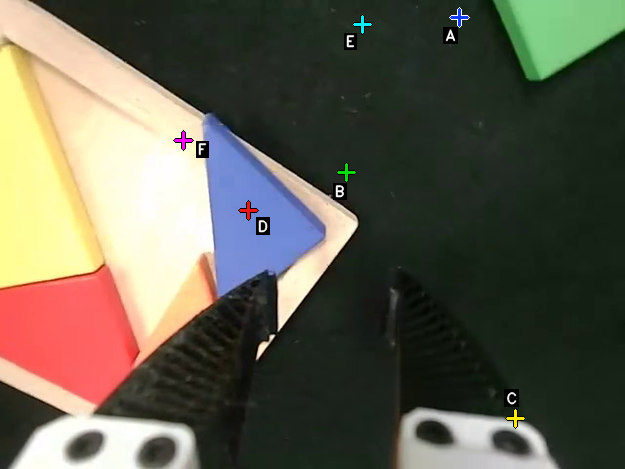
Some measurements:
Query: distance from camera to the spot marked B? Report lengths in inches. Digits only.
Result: 5.8
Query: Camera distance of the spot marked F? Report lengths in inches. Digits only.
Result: 5.4
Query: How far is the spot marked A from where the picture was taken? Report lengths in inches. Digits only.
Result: 5.2
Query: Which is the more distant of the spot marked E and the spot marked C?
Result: spot marked E
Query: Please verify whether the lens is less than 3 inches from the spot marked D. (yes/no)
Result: No.
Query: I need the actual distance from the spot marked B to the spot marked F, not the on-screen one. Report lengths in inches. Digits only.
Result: 2.1
